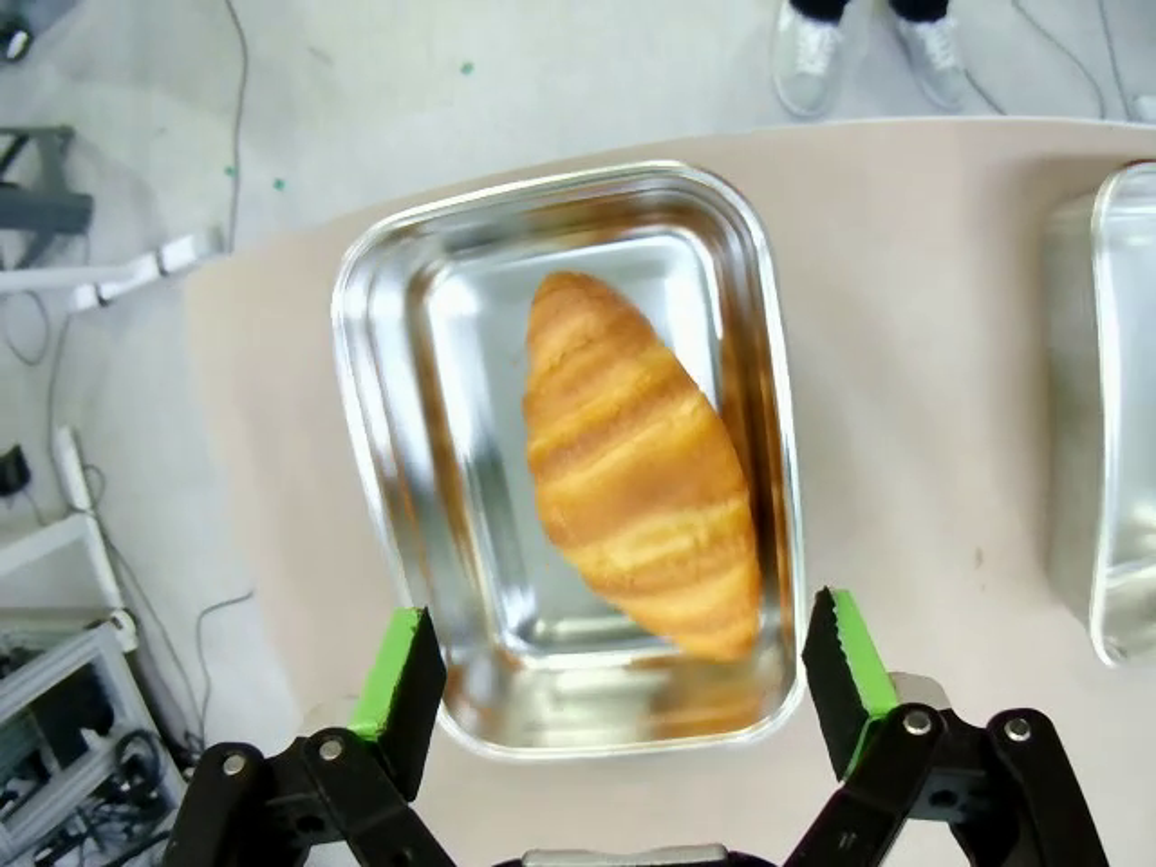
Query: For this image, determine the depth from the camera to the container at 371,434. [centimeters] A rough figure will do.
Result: ~20 centimeters
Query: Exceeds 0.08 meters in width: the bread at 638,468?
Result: no
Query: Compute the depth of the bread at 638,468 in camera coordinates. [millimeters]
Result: ~194 millimeters
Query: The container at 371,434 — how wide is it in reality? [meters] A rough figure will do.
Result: ~0.13 meters
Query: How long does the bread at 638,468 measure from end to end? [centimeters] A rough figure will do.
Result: ~12 centimeters
